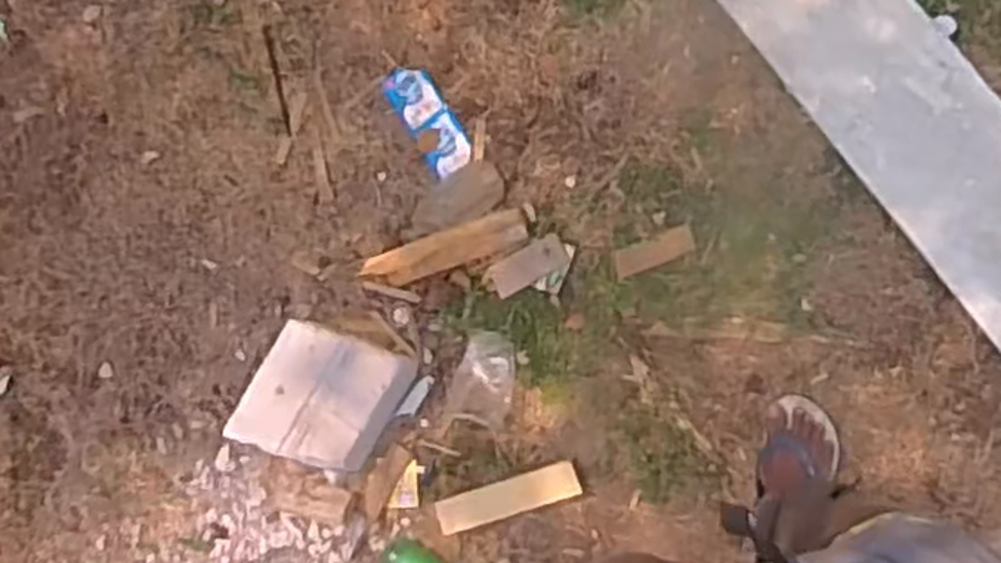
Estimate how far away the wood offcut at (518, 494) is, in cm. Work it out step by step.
Endpoints: (436, 521), (578, 476)
Physical span ≈ 23.2 cm
Apparent span = √((578 − 436)² + (521 − 476)²) = 149 px
Focal length ≈ 980 px
Depth = focal length × physical span / apparent span = 980 × 23.2 / 149 = 152.6 cm
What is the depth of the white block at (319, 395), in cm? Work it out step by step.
Endpoints: (254, 372), (387, 426)
Physical span ≈ 22.8 cm
Apparent span = √((387 − 254)² + (426 − 372)²) = 144 px
Depth = focal length × physical span / apparent span = 980 × 22.8 / 144 = 155.2 cm
